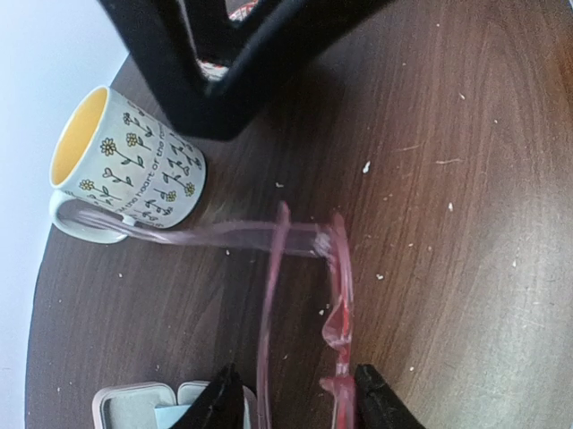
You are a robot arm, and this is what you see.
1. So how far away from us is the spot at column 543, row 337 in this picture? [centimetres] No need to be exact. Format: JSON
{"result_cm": 13}
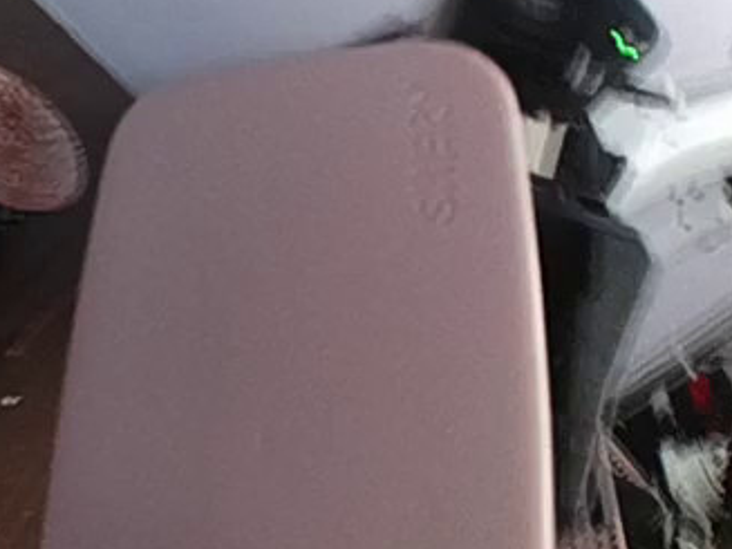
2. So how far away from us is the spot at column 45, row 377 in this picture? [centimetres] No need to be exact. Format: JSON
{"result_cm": 38}
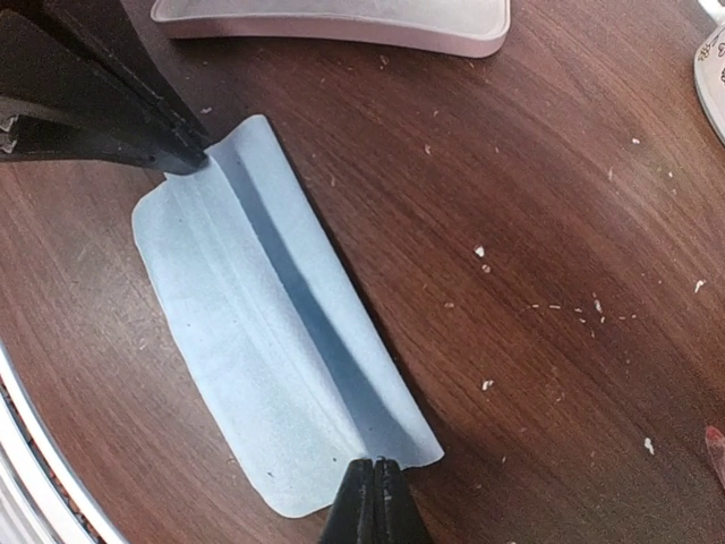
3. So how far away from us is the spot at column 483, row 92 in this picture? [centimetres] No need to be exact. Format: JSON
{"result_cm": 14}
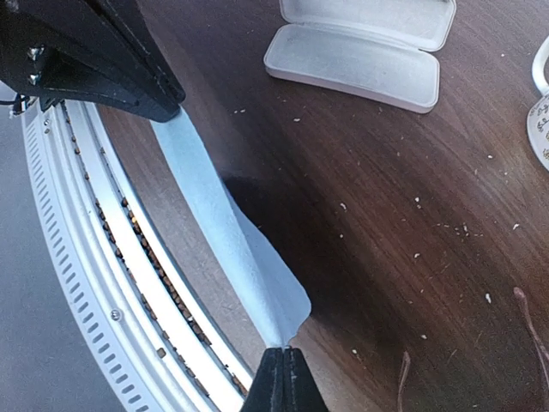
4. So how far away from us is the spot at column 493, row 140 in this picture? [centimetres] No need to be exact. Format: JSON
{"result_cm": 22}
